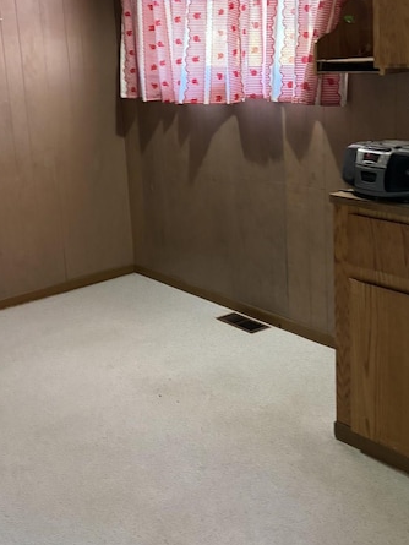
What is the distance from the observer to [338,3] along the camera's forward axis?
2959 millimetres

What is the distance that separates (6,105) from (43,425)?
183 cm

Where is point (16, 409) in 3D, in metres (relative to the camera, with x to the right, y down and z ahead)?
(-0.75, 0.54, 3.05)

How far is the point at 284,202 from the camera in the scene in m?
3.55

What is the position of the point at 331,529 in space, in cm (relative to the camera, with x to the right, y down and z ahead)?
(36, 73, 230)

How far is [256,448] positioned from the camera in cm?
271

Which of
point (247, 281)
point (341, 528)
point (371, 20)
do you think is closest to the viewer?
point (341, 528)

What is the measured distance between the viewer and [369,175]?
2.36 meters

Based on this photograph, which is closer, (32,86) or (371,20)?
(371,20)

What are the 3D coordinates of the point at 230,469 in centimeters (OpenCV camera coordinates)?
(8, 64, 260)

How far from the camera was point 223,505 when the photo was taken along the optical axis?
242cm

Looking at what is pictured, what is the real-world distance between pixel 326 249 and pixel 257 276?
50 cm

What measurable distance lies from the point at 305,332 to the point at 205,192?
904mm

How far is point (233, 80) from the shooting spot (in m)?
3.47

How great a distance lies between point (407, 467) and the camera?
2.54 metres

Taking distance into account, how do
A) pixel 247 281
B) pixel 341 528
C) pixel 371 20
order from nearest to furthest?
pixel 341 528, pixel 371 20, pixel 247 281

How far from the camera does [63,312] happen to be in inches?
161

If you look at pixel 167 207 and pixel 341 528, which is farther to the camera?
pixel 167 207

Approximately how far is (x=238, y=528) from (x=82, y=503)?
1.61 feet

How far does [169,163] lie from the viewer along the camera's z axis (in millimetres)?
4180

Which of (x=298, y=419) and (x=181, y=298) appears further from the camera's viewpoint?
(x=181, y=298)

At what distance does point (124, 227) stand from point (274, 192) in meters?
1.29

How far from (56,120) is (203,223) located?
1.00m
